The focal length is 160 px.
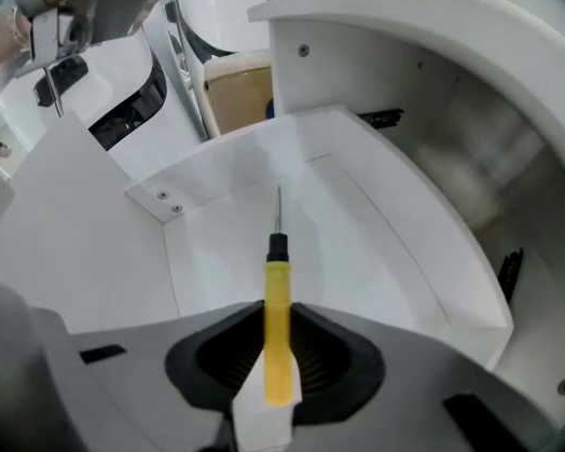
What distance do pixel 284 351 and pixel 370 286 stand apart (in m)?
0.113

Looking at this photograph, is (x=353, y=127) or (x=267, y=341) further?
(x=353, y=127)

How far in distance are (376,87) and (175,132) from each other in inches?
23.99

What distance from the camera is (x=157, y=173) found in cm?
14.9

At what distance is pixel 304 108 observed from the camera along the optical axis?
17.7 centimetres

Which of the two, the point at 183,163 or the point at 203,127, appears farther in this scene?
the point at 203,127

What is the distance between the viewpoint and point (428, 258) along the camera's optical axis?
0.141 m

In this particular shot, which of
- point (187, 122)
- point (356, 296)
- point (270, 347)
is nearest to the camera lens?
point (270, 347)

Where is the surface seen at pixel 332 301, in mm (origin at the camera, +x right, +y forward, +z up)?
(52, 155, -78)

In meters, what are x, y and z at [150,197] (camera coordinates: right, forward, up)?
(-0.164, 0.167, 0.034)

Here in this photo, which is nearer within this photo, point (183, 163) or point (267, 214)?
point (183, 163)

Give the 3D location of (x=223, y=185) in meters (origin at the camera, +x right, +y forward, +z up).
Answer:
(-0.078, 0.203, 0.054)

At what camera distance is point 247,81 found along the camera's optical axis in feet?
0.669

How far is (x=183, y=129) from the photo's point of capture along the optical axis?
1.626 ft

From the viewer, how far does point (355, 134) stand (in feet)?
0.559

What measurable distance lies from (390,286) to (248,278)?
157 millimetres

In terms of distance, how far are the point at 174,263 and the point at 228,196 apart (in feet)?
0.374

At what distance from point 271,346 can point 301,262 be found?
3.63 inches

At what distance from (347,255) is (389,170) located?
103 mm

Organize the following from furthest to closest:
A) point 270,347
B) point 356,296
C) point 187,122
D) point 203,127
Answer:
1. point 203,127
2. point 187,122
3. point 356,296
4. point 270,347

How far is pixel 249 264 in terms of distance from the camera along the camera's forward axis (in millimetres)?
177

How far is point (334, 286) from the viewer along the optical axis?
0.161 m

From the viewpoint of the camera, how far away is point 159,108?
0.366m
